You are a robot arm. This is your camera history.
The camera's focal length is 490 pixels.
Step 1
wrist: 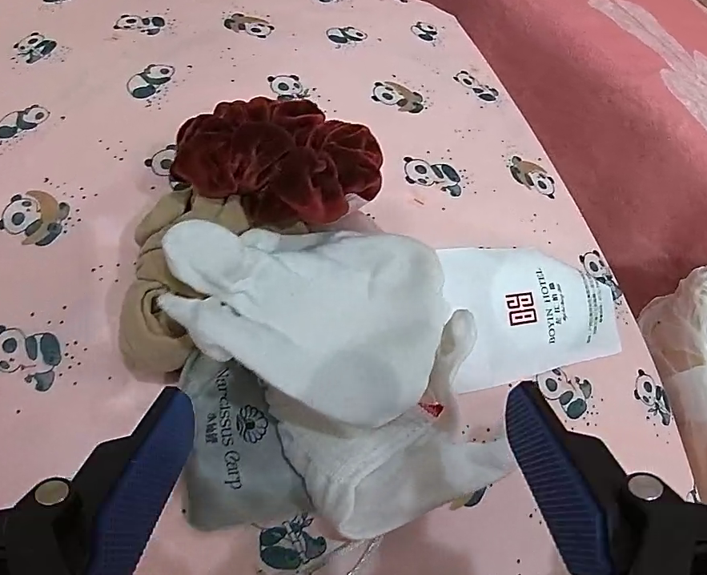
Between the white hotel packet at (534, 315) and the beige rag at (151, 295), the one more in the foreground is the beige rag.
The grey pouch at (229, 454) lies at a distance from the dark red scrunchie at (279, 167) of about 4.2 inches.
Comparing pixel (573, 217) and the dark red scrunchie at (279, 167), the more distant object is pixel (573, 217).
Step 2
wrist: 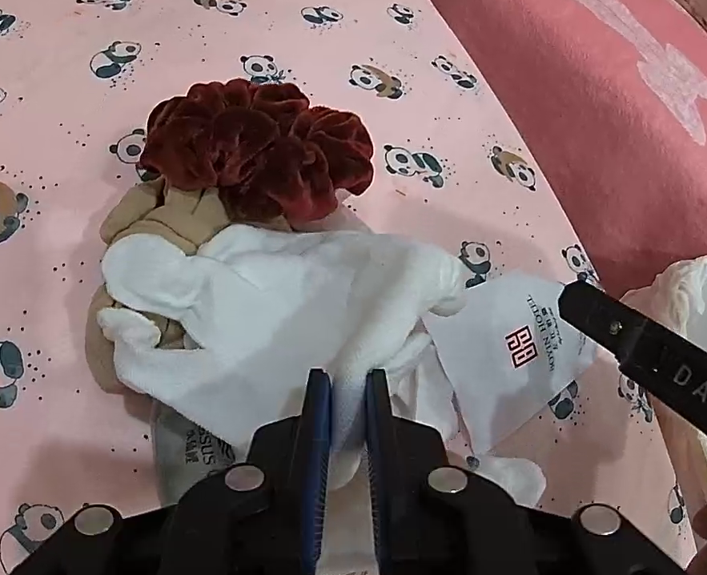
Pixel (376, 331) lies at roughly 5.5 inches from the camera.
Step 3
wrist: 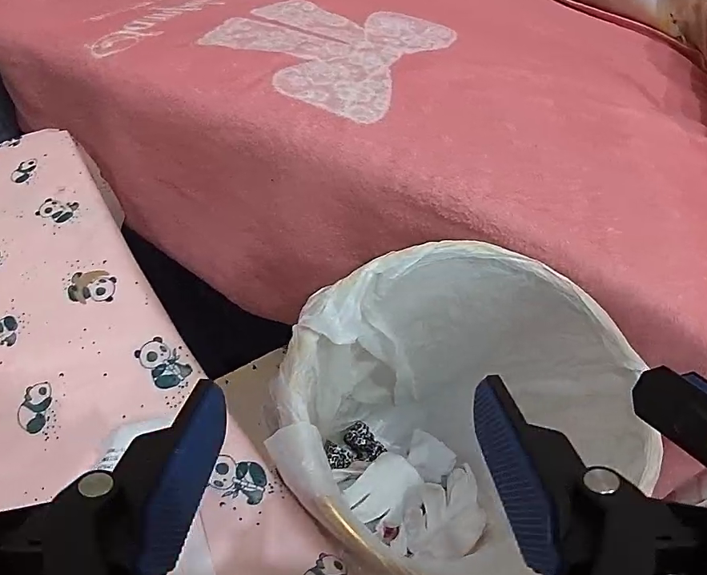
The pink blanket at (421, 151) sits 14.6 inches from the camera.
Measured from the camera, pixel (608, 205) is 14.8 inches away.
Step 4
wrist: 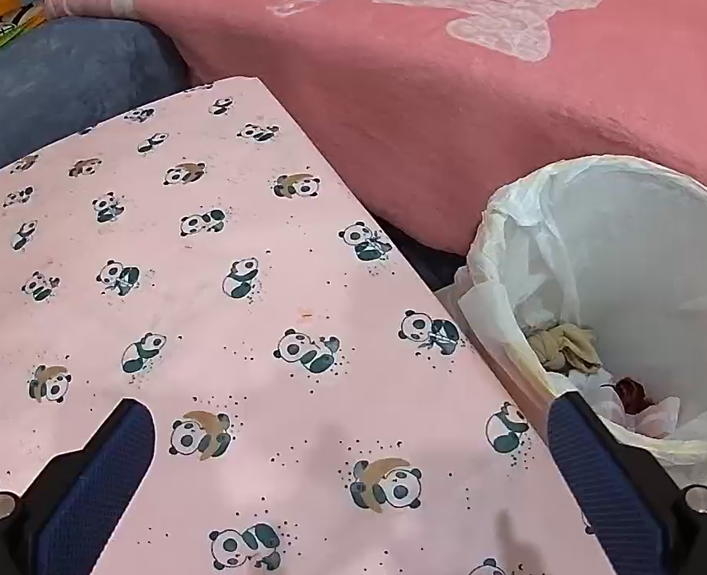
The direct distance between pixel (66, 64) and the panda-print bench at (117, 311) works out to 22.0 inches.
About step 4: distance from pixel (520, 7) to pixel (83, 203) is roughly 19.6 inches
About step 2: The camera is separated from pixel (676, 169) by 14.1 inches.
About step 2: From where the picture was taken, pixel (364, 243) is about 6.4 inches away.
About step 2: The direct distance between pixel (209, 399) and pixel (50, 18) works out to 9.6 inches.
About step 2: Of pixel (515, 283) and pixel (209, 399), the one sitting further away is pixel (515, 283).
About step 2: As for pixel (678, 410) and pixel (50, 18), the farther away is pixel (50, 18).
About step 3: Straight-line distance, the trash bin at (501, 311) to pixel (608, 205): 5.2 inches.
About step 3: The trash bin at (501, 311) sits 15.1 inches from the camera.
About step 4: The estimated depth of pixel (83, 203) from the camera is 14.5 inches.
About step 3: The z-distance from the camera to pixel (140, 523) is 3.0 inches.
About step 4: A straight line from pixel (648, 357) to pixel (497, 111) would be 11.0 inches long.
